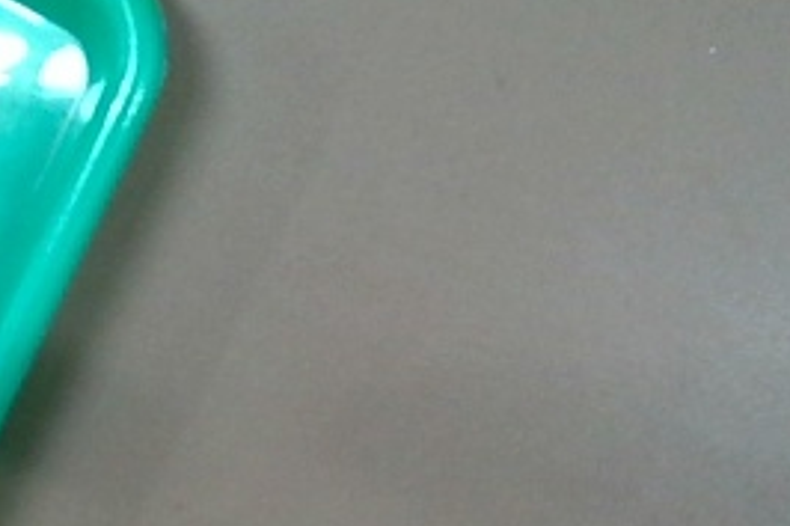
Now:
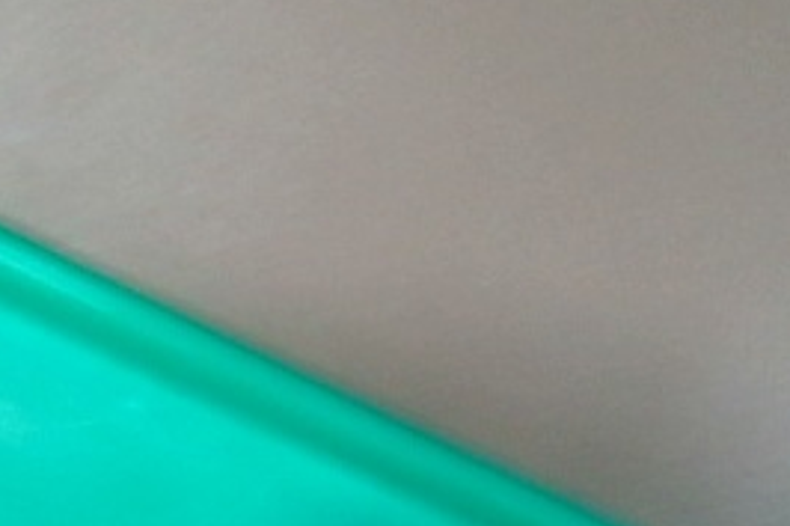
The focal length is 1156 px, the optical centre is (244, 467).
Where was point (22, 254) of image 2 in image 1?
out of view
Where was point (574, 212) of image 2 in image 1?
out of view
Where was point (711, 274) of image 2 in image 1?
out of view
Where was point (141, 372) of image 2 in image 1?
out of view
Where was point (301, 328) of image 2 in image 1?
out of view
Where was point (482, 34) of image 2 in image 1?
out of view
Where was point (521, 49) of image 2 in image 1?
out of view
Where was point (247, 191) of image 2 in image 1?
out of view
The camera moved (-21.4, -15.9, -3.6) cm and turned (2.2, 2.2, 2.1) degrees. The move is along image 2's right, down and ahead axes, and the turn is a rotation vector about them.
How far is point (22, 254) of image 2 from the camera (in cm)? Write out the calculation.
Match in image 1: out of view, so can't triangulate
Estimated depth ≈ 29.4 cm
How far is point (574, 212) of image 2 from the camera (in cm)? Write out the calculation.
Match in image 1: out of view, so can't triangulate
Estimated depth ≈ 31.2 cm
